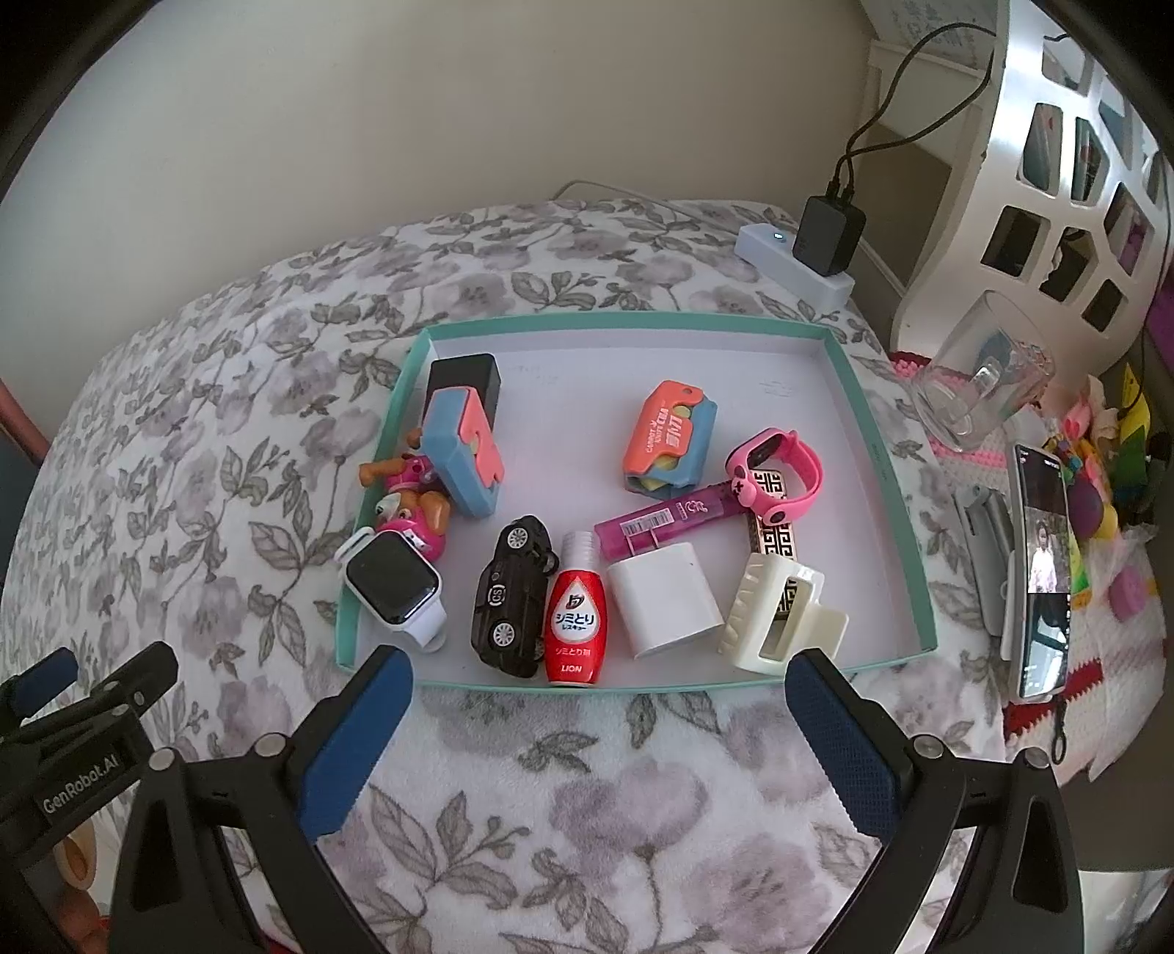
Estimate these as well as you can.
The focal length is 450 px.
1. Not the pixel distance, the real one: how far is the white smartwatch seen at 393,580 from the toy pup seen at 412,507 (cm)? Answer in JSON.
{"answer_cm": 4.6}
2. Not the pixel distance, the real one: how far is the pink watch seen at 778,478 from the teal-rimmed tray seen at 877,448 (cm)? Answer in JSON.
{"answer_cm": 7.4}
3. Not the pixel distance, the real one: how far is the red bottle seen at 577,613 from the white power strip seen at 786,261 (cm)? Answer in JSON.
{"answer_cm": 35.0}
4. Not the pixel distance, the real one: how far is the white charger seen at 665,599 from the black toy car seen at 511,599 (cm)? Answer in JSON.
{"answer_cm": 6.7}
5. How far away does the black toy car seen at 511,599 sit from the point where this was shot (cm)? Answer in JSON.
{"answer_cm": 19.2}
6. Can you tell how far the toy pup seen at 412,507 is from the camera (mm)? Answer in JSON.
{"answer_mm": 211}
